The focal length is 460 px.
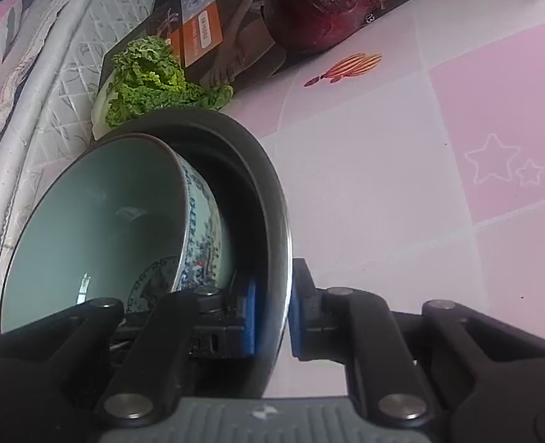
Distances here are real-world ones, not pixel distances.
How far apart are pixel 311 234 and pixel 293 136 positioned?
0.072 meters

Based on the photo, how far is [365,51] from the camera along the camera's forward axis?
299mm

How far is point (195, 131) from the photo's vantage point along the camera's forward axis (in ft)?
0.554

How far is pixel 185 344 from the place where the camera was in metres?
0.079

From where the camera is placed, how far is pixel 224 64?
0.478m

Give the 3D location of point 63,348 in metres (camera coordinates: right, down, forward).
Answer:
(-0.035, 0.023, 0.072)

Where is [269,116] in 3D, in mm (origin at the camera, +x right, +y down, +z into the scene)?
(-2, -73, 323)

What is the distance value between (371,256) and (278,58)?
0.264 metres

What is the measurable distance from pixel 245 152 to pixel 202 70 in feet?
1.274

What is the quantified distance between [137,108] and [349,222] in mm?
260

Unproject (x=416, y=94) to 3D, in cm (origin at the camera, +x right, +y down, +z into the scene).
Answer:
(8.2, -7.1, 24.9)

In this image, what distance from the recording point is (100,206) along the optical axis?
0.188 meters

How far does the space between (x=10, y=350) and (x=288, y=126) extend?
0.821 feet

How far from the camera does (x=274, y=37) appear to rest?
37.1 cm

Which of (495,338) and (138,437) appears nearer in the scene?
(138,437)

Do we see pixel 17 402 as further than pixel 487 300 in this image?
No

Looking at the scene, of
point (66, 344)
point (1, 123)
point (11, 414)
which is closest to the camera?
point (11, 414)

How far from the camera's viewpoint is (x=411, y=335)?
0.088 metres

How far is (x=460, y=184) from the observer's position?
0.698 feet

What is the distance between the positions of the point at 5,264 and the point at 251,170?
564mm

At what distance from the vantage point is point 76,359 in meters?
0.070

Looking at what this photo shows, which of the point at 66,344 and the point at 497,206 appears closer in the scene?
the point at 66,344

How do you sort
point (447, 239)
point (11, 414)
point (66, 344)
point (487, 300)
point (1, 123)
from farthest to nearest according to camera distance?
point (1, 123) > point (447, 239) > point (487, 300) > point (66, 344) > point (11, 414)
